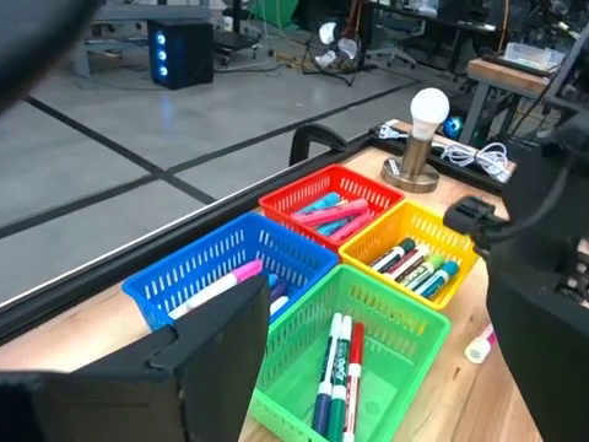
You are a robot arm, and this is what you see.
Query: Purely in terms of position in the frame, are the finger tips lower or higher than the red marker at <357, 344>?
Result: In the frame, the finger tips appear higher than the red marker at <357, 344>.
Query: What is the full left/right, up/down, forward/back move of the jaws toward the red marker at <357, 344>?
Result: Shift 0.2 cm to the left, 16.8 cm down and 20.3 cm forward.
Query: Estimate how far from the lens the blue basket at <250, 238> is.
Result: The camera is 42.1 cm from the blue basket at <250, 238>.
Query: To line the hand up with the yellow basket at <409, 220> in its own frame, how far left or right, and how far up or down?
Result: The alignment correction needed for the yellow basket at <409, 220> in the gripper's own frame is 6.6 cm to the right and 11.1 cm down.
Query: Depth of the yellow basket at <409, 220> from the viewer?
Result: Roughly 50.3 cm from the viewpoint.
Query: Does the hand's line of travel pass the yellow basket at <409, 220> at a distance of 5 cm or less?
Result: No.
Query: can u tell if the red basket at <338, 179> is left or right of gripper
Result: I'm going with left.
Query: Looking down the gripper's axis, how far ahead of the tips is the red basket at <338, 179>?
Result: The red basket at <338, 179> is 44.3 cm ahead.
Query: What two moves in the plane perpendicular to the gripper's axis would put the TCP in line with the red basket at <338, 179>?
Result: In the gripper's frame, pointing the fingers straight at the red basket at <338, 179> calls for a shift of 2.5 cm to the left and 7.4 cm down.
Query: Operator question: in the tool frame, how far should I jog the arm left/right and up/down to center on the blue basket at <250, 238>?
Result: The sideways and vertical offset from the gripper's axis to the blue basket at <250, 238> is 11.3 cm to the left and 10.2 cm down.
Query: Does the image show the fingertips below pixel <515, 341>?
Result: No.
